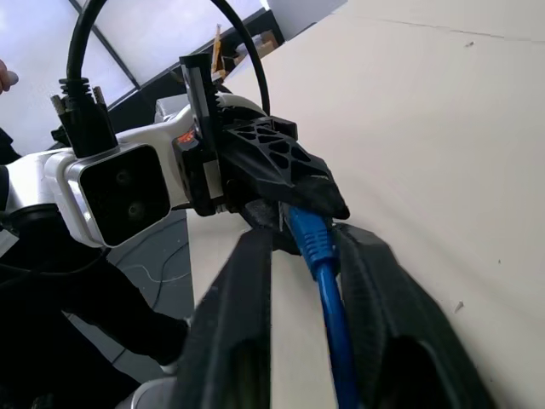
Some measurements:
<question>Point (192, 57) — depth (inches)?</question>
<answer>The camera is 5.8 in from point (192, 57).</answer>
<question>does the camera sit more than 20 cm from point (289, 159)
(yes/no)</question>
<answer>No.</answer>
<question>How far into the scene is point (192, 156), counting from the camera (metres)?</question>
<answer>That's 0.169 m.</answer>
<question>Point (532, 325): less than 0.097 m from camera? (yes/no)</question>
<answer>No.</answer>
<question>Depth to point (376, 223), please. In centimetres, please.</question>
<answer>I'd say 23.2 cm.</answer>
